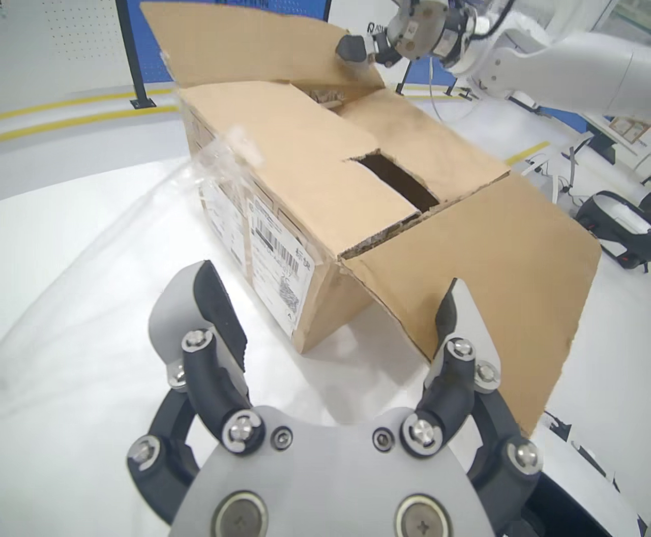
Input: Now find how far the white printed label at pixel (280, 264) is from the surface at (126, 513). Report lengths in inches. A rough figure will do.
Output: 9in
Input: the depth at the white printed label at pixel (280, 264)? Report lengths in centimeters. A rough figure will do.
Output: 20cm
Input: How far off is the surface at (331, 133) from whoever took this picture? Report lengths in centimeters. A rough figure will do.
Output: 22cm
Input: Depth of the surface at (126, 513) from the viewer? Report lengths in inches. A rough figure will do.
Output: 6in
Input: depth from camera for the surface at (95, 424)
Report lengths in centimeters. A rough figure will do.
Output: 19cm
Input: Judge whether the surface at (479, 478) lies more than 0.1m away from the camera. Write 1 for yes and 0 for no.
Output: 0
